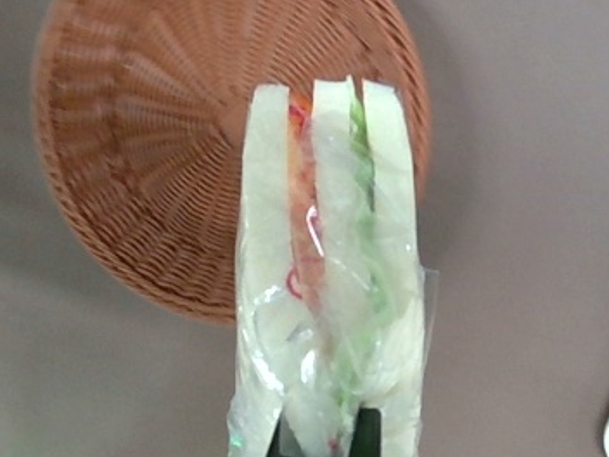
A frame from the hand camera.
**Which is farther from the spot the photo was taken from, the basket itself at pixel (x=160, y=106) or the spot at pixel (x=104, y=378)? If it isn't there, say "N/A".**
spot at pixel (x=104, y=378)

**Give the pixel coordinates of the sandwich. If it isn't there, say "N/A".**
(x=326, y=262)

